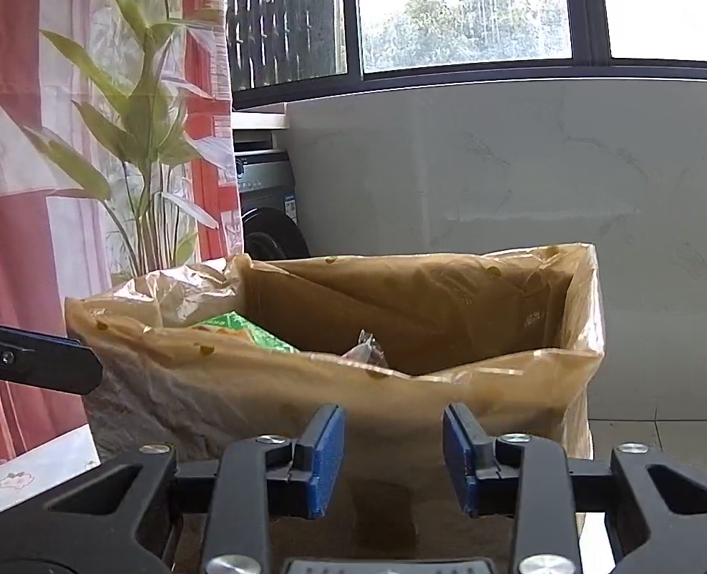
Depth of point (86, 334) from the viewer? Reply in plain English. The camera is 0.28 metres from point (86, 334).
I'm wondering how far point (285, 123) is from point (350, 550). Reply in plain English. That's roughly 1.51 metres.
What's the as-the-crow-flies distance from point (86, 334) to point (581, 6)? Reply in plain English. About 1.56 metres apart.
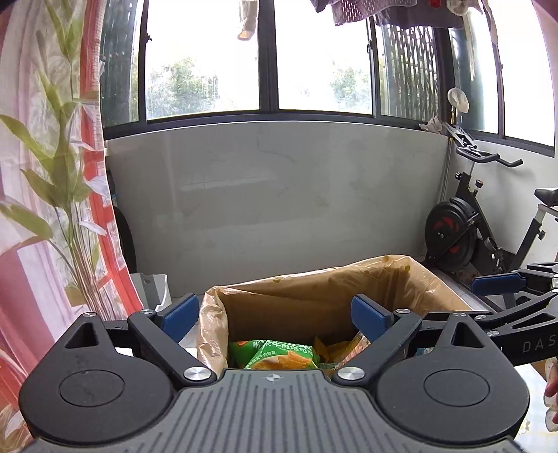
Depth of point (354, 40) from the viewer? Reply in plain English. The camera is 1.32 metres from point (354, 40).
I'm wondering how far point (354, 40) is from point (384, 355). Reply in plain English. That's roughly 1.90 metres.
What's the as-the-crow-flies distance from point (440, 206) to point (483, 219)? Reply in plain English. About 0.36 metres apart.
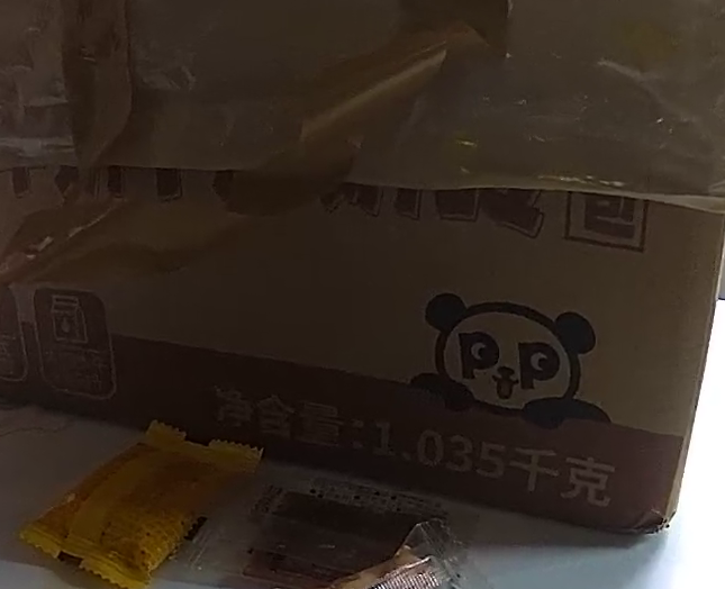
Depth of point (522, 33) from the viewer? Reply in plain English. The camera is 0.19 metres from point (522, 33).
I'm wondering how far point (579, 499) is from point (577, 143). Reply in plain English. That's roughly 0.10 metres.
What's the as-the-crow-flies distance from point (7, 563) to point (224, 243)? Reply in plain English. About 0.11 metres apart.
